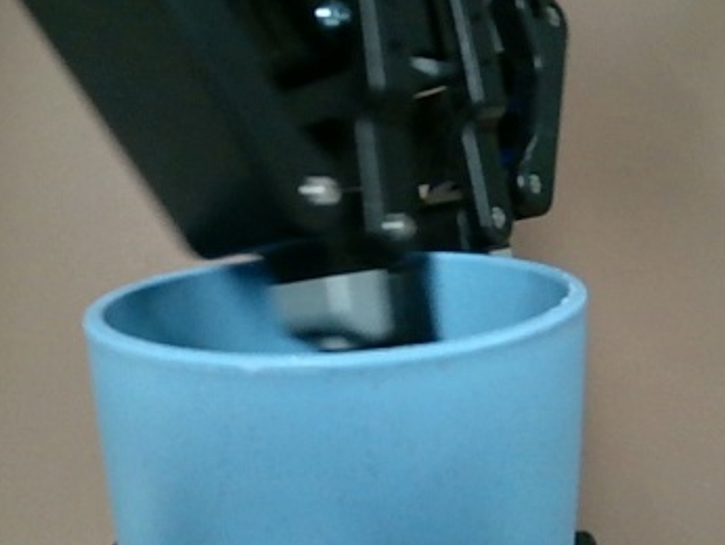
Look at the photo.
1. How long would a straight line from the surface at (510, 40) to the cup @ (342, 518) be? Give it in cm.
approx. 17.0 cm
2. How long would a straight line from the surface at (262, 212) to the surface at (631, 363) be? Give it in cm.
approx. 44.8 cm
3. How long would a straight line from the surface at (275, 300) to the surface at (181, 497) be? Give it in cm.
approx. 5.7 cm
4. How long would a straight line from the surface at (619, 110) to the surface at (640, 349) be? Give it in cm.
approx. 23.2 cm
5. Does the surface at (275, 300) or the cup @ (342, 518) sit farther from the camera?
the surface at (275, 300)
